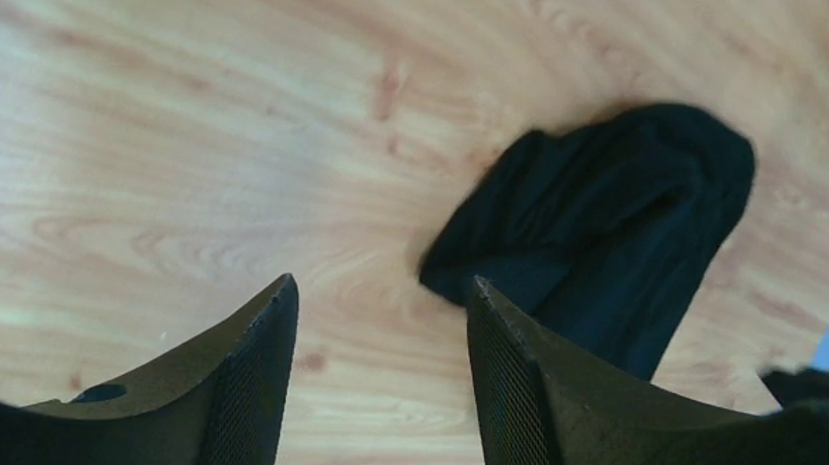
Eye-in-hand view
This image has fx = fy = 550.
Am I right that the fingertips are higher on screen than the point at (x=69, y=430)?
yes
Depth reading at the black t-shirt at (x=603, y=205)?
roughly 14.8 inches
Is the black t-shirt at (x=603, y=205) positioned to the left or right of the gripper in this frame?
right
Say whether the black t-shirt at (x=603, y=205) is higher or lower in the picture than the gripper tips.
higher
